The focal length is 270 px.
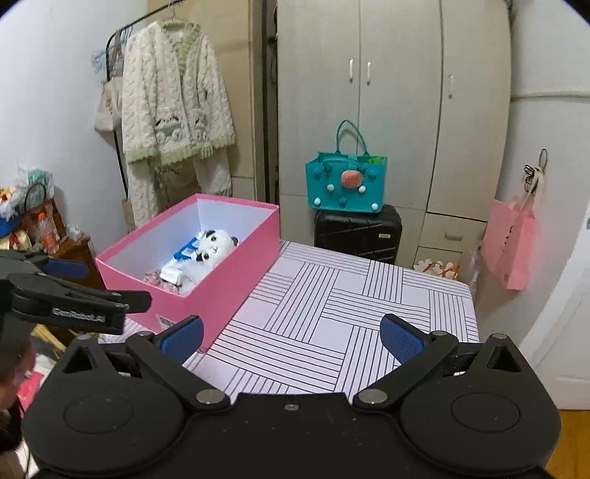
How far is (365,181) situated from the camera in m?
0.972

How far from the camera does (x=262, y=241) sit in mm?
457

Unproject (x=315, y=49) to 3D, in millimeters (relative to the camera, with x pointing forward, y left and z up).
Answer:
(895, -104, 852)

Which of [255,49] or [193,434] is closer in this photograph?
[193,434]

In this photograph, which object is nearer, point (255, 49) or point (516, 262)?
point (516, 262)

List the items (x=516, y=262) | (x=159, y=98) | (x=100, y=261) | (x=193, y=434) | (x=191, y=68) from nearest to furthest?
(x=193, y=434), (x=100, y=261), (x=516, y=262), (x=159, y=98), (x=191, y=68)

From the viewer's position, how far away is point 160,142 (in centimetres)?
92.3

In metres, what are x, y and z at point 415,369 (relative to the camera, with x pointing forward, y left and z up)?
(0.063, -0.033, -0.030)

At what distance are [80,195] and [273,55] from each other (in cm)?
128.2

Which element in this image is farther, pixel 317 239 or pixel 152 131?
pixel 317 239

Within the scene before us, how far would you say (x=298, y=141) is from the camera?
113.0cm

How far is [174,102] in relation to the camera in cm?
89.6

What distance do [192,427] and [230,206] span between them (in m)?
0.535

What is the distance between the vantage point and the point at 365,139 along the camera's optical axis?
3.474 feet

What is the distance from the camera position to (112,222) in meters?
1.434

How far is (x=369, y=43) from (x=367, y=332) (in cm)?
108.7

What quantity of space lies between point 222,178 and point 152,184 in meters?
0.425

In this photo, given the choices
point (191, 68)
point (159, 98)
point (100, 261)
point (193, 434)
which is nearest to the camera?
point (193, 434)

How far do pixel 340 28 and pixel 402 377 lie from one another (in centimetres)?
123.4

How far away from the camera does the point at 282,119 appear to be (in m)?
1.092

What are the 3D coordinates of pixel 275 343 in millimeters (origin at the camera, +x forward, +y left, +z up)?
(378, 22, -123)

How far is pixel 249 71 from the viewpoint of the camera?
109.2 cm

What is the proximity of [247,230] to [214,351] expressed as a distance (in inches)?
10.86
